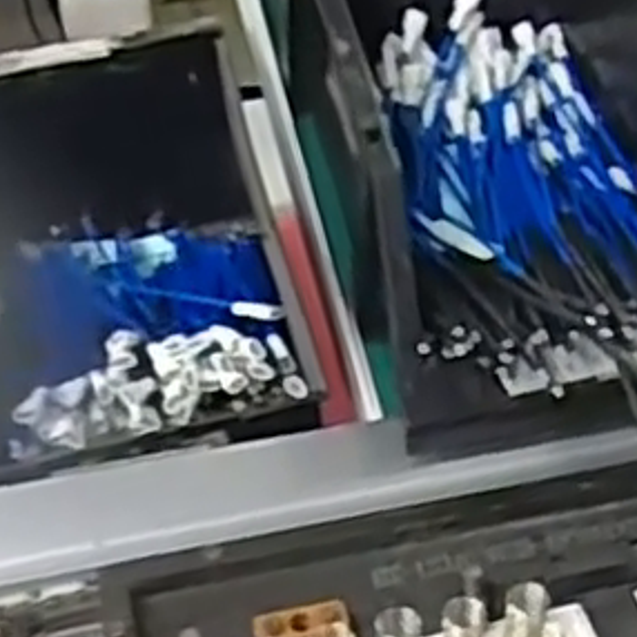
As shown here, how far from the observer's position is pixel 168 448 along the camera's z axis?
537 mm

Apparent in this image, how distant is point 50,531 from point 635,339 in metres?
0.221

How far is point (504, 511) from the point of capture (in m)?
0.489

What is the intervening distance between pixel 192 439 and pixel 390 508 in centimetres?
9.7

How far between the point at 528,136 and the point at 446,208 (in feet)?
0.197

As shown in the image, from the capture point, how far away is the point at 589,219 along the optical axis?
0.555 m

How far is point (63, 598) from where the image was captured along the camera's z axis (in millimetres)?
474

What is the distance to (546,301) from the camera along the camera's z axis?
0.489 m

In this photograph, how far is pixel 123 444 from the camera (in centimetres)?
54.5

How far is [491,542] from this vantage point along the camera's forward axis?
477mm

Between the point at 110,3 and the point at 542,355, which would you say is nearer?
the point at 542,355

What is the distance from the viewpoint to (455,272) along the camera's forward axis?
0.508 metres

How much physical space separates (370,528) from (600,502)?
0.088m

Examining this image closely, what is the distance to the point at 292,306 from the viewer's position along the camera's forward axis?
0.551 metres

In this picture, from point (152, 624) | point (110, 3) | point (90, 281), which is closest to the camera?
point (152, 624)

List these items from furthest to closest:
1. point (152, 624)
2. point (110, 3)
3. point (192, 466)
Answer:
point (110, 3)
point (192, 466)
point (152, 624)

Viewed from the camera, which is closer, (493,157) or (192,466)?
(192,466)

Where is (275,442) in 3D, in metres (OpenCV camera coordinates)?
(-0.017, 0.050, 0.536)

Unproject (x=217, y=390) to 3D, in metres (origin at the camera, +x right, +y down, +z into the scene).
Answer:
(-0.042, 0.031, 0.566)

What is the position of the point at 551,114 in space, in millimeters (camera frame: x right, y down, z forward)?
(108, -95, 619)

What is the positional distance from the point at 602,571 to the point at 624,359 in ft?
0.247

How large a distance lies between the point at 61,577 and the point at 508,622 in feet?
0.526

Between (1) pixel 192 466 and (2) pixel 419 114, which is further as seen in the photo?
(2) pixel 419 114
